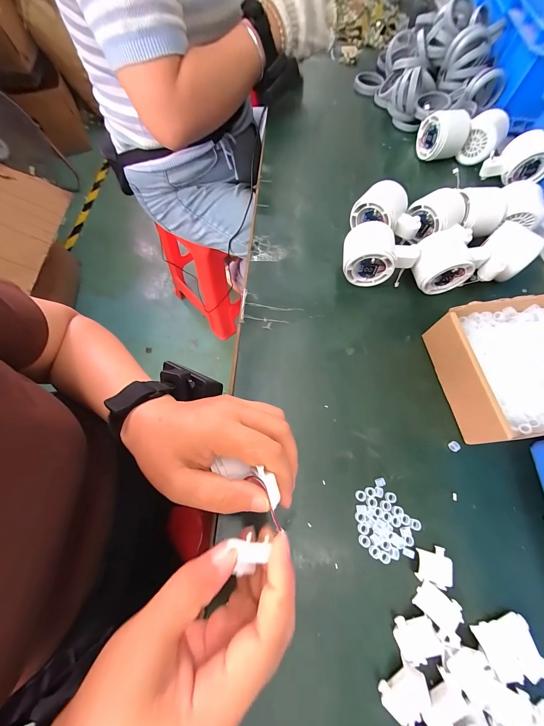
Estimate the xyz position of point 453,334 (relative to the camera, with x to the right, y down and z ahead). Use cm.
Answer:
(18.7, -2.9, 26.7)

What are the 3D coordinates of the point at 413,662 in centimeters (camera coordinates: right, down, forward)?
(10.8, 22.8, 19.8)

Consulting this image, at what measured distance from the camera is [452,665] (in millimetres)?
195

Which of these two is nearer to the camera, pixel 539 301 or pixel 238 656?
pixel 238 656

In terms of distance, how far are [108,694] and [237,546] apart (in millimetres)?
87

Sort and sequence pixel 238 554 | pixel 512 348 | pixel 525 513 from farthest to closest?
pixel 512 348 → pixel 525 513 → pixel 238 554

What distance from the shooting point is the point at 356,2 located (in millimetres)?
581

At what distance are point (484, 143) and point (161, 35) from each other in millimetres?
482

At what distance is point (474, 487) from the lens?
251mm

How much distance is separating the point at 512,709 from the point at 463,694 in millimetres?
36

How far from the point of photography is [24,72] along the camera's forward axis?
1133 millimetres

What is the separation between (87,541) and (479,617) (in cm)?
37.6

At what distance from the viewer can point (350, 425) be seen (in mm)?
268

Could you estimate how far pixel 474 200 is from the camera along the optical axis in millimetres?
328

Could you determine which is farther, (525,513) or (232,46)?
(232,46)

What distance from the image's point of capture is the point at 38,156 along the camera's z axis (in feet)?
3.798

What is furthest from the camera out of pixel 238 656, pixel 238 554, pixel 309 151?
pixel 309 151

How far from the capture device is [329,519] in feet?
0.778

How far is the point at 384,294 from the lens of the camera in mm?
335

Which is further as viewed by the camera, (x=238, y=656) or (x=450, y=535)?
(x=450, y=535)

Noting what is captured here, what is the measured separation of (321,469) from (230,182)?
646 millimetres

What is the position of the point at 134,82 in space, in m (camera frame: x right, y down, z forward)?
(-0.182, -0.371, 0.343)

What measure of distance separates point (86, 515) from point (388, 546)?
1.023ft
